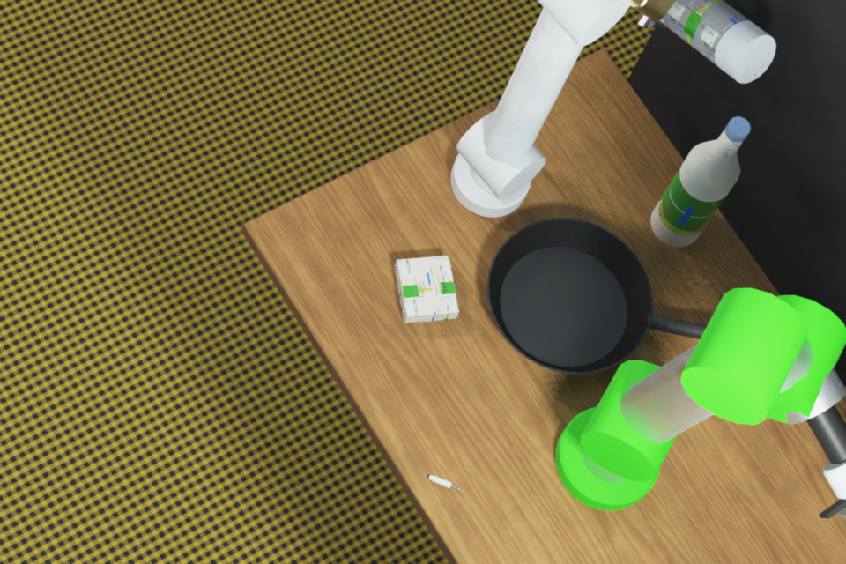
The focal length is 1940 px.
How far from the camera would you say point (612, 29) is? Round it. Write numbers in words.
thirteen feet
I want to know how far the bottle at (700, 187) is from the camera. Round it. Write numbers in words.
nine feet
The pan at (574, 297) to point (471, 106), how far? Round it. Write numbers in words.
four feet
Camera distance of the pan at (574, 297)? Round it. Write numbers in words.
nine feet
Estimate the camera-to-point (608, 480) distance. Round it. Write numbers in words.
nine feet
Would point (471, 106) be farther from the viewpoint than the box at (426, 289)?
yes
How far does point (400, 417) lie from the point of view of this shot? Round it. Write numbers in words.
nine feet
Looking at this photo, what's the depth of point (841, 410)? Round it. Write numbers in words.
nine feet
